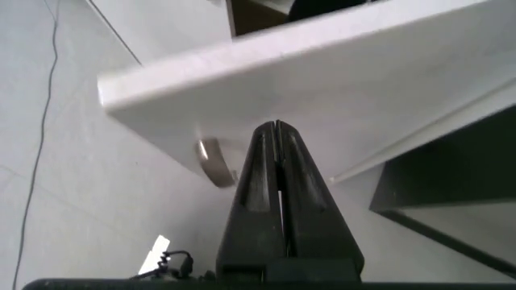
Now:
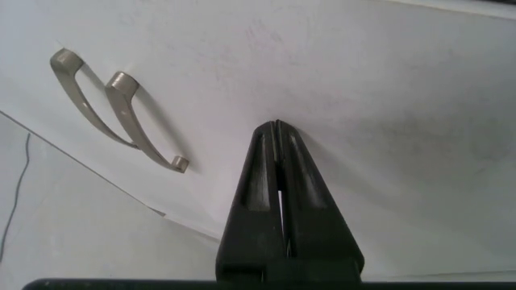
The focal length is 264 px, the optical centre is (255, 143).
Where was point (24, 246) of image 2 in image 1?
[62, 130]
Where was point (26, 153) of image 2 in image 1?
[54, 48]
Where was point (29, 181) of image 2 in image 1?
[60, 75]
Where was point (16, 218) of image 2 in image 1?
[52, 106]
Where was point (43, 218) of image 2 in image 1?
[76, 109]
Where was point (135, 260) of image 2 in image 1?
[158, 152]
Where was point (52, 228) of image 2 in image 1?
[84, 118]
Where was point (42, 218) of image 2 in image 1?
[75, 109]
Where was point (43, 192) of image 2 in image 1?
[74, 87]
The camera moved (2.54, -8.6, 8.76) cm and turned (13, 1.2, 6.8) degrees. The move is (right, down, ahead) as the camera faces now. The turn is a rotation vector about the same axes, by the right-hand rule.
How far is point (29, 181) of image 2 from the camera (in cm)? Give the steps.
In image 1: (60, 75)
Lens distortion: small
Corrected for the turn = (60, 75) rotated by (-13, -1.2, -6.8) degrees = (53, 159)
Disparity in x = 53 - 29 = 24 px
Pixels from centre = 53 - 255 = -202 px
Depth = (focal length * move right - pixels from centre * move ahead) / disparity = (264 * 2.54 - (-202) * 8.76) / 24 = (670.56 - (-1769.52)) / 24 = 2440.08 / 24 = 101.7 cm
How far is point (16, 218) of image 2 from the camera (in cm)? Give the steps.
In image 1: (52, 106)
Lens distortion: small
Corrected for the turn = (52, 106) rotated by (-13, -1.2, -6.8) degrees = (43, 191)
Disparity in x = 43 - 16 = 27 px
Pixels from centre = 43 - 255 = -212 px
Depth = (focal length * move right - pixels from centre * move ahead) / disparity = (264 * 2.54 - (-212) * 8.76) / 27 = (670.56 - (-1857.12)) / 27 = 2527.68 / 27 = 93.6 cm
